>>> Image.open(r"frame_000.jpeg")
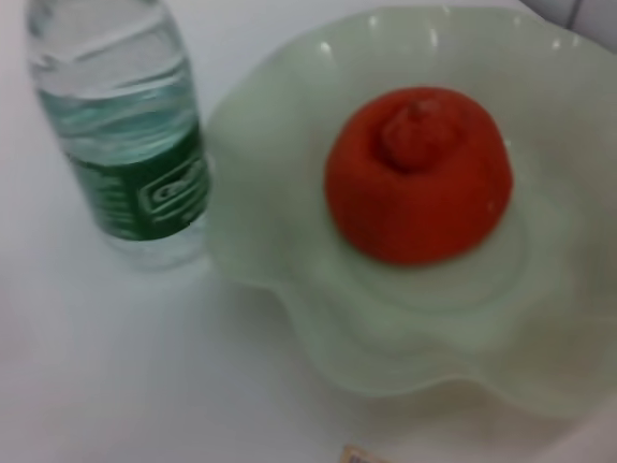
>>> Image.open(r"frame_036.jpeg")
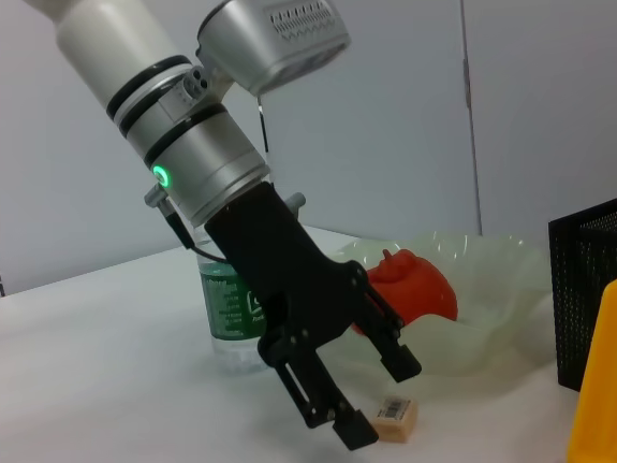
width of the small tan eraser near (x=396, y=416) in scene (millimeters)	26
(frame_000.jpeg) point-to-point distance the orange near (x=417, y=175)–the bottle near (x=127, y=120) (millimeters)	123
